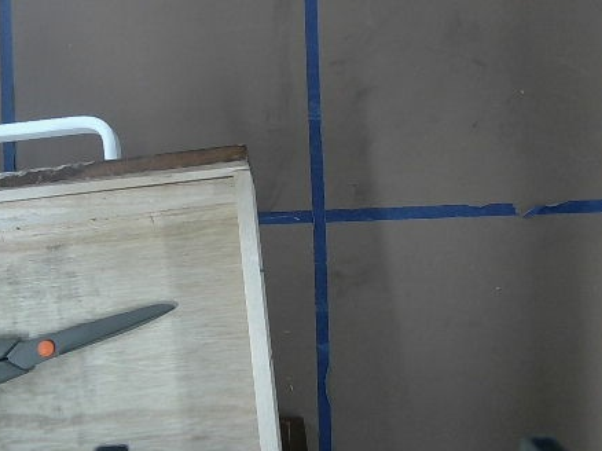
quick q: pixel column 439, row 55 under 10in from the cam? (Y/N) N
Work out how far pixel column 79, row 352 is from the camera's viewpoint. approx. 15.3in
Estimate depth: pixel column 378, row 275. approx. 19.9in
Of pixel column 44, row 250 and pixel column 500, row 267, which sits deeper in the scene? pixel column 500, row 267
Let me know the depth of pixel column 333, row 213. approx. 19.8in
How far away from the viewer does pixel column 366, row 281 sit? approx. 19.9in
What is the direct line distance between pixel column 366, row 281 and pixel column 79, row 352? approx. 8.8in
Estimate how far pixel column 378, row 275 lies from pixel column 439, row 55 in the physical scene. approx. 7.1in
